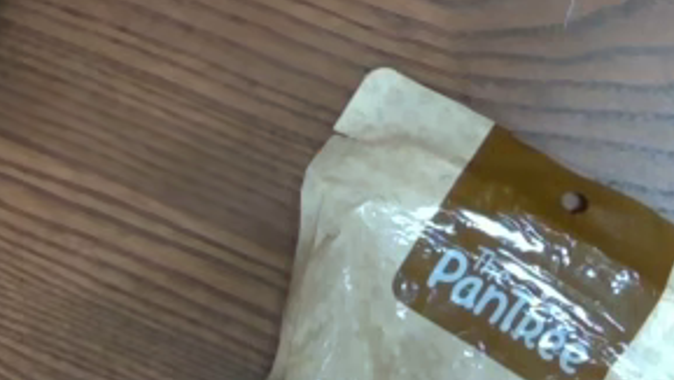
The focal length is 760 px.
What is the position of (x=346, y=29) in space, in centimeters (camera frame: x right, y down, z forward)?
(0.4, -5.3, 25.4)

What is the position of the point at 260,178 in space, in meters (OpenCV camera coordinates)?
(-0.025, -0.004, 0.259)

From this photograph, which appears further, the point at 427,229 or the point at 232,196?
the point at 232,196

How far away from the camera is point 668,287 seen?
21.7 cm

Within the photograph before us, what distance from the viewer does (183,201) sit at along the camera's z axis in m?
0.264

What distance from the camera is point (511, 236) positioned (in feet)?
0.724

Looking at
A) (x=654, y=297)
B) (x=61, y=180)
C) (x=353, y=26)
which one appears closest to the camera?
(x=654, y=297)

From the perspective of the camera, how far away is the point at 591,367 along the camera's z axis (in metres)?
0.217

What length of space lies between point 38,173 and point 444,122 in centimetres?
14.5

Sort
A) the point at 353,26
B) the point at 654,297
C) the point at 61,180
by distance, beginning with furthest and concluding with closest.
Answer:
the point at 61,180 → the point at 353,26 → the point at 654,297

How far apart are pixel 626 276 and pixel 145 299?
15.9cm

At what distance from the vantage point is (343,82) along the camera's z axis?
25.3 centimetres

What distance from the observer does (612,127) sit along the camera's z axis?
0.234 m

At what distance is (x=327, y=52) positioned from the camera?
255 millimetres

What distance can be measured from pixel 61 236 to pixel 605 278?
0.184 metres

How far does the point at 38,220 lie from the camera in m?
0.276

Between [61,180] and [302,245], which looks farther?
[61,180]

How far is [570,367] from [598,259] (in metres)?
0.033

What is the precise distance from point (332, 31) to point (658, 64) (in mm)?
106

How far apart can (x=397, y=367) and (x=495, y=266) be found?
4.1 cm

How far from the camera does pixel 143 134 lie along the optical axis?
26.8 centimetres

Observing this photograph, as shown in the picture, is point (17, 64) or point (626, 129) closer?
point (626, 129)

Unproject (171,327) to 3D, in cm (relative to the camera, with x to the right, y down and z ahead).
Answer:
(-5.6, 4.7, 26.4)
